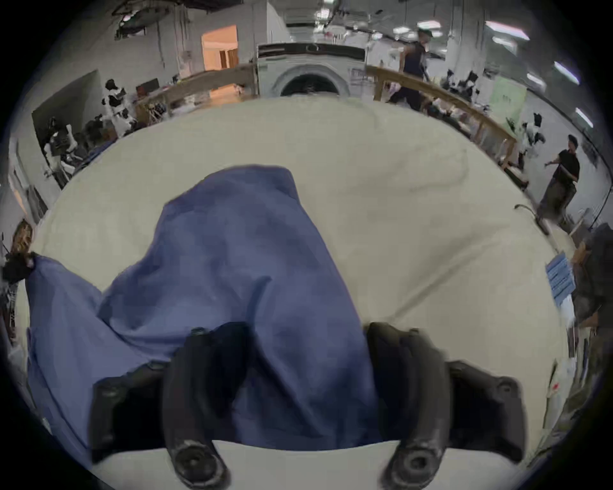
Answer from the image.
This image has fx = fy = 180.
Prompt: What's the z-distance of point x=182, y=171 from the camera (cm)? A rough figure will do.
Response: 20cm.

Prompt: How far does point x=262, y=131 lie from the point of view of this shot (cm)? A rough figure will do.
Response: 26cm.

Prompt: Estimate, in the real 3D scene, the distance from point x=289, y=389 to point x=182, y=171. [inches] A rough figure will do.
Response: 10in.

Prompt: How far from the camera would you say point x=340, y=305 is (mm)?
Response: 85mm.

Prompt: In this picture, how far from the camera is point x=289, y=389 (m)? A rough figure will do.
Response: 0.07m.

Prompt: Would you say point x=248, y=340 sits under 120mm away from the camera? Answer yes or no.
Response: Yes.

